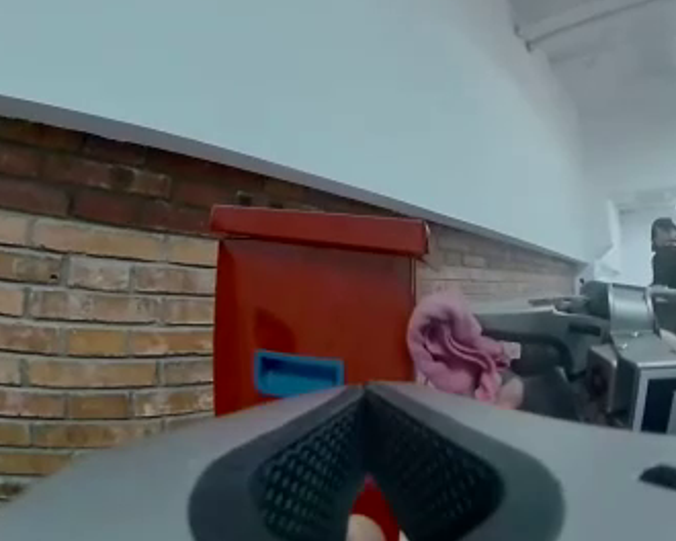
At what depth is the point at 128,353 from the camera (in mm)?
513

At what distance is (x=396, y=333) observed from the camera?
0.228 m

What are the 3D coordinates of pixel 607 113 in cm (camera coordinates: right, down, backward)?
(264.3, -147.8, -215.2)

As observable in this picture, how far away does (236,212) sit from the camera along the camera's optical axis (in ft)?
0.864

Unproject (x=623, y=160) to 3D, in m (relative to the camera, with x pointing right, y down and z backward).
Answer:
(2.708, -0.972, -2.125)

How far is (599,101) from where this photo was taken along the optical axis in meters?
2.133

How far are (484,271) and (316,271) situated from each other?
4.128 ft

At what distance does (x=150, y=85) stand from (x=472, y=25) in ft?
4.292

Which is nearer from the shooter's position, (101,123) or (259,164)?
(101,123)

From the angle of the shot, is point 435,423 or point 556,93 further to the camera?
point 556,93

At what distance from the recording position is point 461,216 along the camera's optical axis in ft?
3.024

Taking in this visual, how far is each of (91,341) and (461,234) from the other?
3.944 feet

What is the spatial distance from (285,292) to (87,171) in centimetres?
48.5

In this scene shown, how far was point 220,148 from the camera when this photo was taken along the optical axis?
480 millimetres

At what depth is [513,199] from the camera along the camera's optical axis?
1.184m

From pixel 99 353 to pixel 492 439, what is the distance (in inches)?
24.86

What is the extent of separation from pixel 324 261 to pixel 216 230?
0.353 feet

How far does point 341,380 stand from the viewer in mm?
236

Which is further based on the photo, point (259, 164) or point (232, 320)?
point (259, 164)

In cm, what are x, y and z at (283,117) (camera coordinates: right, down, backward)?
(-10.6, -28.6, -53.8)

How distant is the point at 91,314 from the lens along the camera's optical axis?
47.5 cm

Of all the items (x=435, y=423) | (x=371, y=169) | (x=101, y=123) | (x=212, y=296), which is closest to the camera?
(x=435, y=423)

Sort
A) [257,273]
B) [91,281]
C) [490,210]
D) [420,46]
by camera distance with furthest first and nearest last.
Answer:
[490,210], [420,46], [91,281], [257,273]
